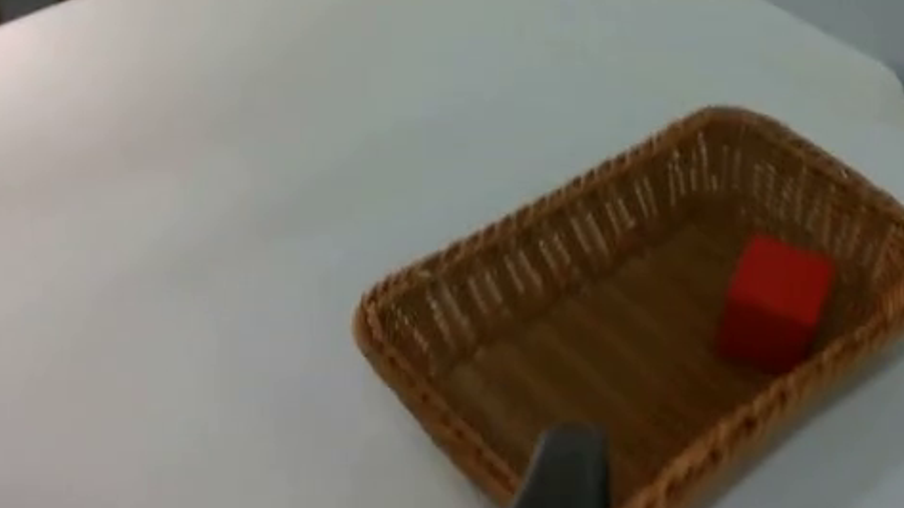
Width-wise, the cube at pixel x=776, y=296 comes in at 0.048 metres.
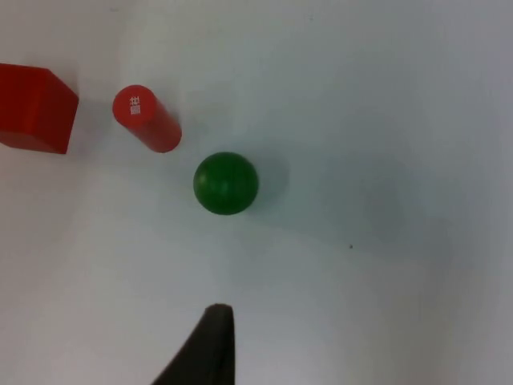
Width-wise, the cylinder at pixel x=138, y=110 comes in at 0.027 metres.
